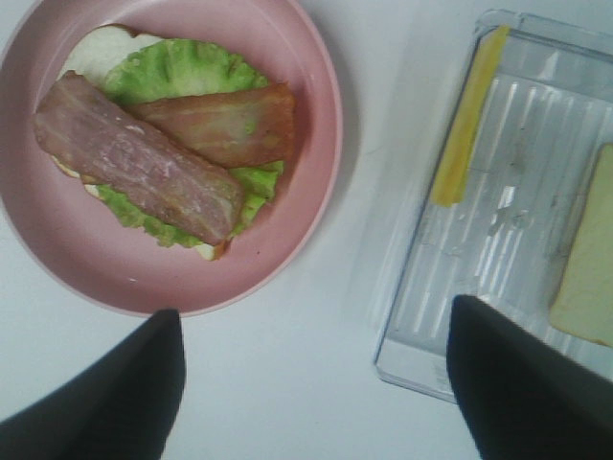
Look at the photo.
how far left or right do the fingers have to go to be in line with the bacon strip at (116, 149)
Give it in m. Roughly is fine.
left 0.10 m

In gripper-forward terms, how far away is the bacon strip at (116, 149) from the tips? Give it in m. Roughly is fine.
0.17 m

